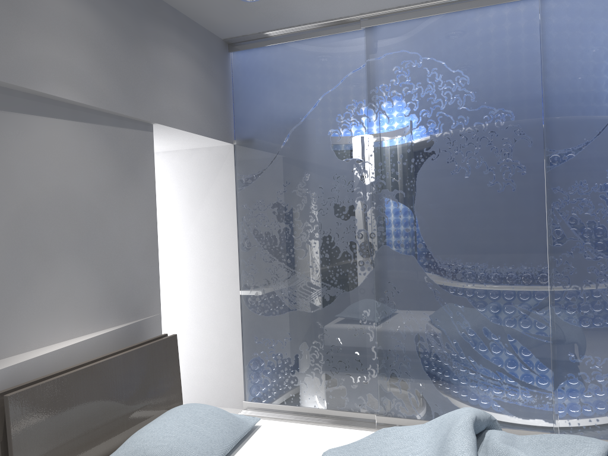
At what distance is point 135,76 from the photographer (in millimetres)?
2860

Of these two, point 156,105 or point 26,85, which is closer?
point 26,85

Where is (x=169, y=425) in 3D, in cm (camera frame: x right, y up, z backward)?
(-55, -81, -217)

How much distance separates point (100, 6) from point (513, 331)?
9.66ft

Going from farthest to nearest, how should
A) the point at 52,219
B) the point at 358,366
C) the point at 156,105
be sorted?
the point at 358,366 → the point at 156,105 → the point at 52,219

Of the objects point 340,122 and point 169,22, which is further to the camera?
point 340,122

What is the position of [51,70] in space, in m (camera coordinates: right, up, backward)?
(-1.11, 0.69, -2.31)

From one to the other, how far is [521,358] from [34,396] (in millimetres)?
2655

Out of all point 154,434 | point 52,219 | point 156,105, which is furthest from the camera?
point 156,105

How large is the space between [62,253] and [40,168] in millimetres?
395

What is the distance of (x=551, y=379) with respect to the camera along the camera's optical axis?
314cm

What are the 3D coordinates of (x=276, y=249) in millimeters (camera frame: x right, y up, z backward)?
(-200, -153, -3818)

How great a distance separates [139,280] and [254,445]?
1.12m

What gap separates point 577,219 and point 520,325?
713mm

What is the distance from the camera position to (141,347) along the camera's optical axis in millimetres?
2562

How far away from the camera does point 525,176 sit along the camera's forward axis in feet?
10.4

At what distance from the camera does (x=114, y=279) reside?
2.72m

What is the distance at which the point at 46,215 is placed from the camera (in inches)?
91.7

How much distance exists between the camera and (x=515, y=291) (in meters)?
3.22

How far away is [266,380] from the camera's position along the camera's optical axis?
3.87 m

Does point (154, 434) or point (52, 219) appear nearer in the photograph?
point (154, 434)

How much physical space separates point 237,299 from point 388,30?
85.8 inches

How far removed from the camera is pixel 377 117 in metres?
3.50
